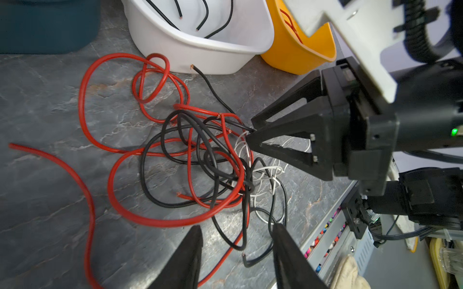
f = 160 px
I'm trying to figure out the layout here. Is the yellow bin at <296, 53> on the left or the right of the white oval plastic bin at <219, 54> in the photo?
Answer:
right
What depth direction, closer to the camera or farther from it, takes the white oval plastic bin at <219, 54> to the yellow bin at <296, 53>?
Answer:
farther
